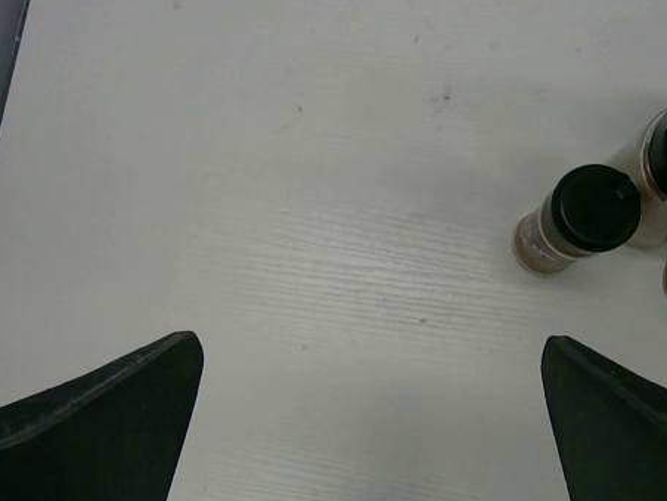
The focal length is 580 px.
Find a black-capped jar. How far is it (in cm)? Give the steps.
Position in the image: (591, 215)
Edges: (559, 181), (590, 255)
Size in the image = sqrt((590 - 559)^2 + (255 - 181)^2) = 80 px
Real size ≈ 3.6 cm
Distance = focal length * real size / size in the image = 580 * 3.6 / 80 = 26.1 cm
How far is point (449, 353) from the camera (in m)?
0.354
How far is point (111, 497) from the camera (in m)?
0.101
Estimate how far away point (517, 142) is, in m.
0.369
